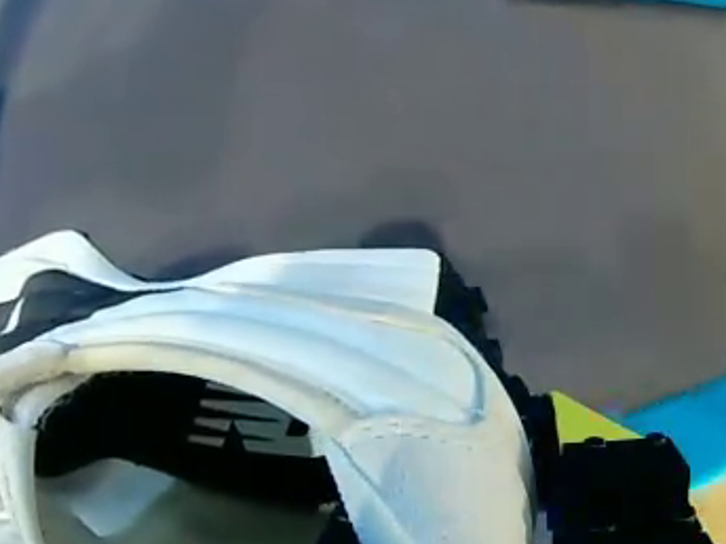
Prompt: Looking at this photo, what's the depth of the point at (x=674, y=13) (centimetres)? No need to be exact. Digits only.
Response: 29

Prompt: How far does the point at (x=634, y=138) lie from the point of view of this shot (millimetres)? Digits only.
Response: 317

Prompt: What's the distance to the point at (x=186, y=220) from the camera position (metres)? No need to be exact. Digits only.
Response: 0.36

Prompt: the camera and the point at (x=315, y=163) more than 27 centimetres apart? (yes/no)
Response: yes

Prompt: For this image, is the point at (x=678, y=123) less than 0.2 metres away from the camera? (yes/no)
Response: no

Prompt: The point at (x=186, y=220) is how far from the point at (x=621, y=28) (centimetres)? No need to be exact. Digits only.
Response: 42

